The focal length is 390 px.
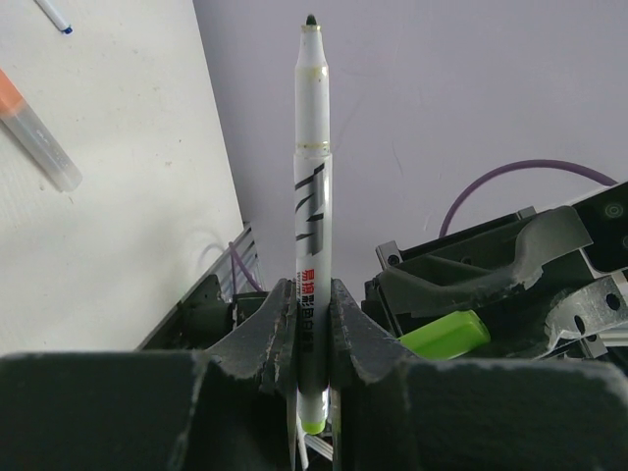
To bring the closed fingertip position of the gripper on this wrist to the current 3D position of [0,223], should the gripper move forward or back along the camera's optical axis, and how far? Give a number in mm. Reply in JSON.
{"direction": "forward", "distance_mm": 126}

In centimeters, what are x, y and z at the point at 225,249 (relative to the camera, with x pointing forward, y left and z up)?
(65.4, 15.1, -1.7)

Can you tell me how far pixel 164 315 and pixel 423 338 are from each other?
417 millimetres

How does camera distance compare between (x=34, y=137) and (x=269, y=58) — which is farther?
(x=269, y=58)

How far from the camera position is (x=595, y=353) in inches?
7.22

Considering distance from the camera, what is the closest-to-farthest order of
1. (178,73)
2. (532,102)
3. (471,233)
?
(471,233) < (178,73) < (532,102)

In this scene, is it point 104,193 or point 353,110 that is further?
point 353,110

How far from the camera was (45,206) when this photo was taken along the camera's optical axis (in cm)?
31.3

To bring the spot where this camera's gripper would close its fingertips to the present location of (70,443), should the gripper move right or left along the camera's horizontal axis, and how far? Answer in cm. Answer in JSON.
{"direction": "left", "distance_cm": 1.9}

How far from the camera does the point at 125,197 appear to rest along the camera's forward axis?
0.41 m

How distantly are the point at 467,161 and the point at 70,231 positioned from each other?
60.2cm

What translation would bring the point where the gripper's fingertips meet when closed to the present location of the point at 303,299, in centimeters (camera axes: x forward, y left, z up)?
(-3.8, 0.3, 0.1)

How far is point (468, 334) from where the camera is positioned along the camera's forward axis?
0.11 meters

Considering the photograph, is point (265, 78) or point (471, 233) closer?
point (471, 233)

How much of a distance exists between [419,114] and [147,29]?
0.43 m

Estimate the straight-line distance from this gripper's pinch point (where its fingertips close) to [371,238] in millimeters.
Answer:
617

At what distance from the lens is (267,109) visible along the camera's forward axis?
693 millimetres

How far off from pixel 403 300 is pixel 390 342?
6.8 cm

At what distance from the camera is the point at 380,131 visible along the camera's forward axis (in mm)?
676

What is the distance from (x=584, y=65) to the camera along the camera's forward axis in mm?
584

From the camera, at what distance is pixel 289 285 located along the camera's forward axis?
5.15 inches

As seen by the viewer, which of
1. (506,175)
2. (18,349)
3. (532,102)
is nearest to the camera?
(18,349)

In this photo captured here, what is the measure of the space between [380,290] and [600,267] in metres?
0.13

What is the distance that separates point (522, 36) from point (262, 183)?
19.54 inches

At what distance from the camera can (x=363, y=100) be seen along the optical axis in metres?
0.66

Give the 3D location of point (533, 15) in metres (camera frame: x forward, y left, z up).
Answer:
(0.571, -0.329, 0.337)

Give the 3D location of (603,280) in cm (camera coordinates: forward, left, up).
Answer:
(17.9, -13.7, -1.9)
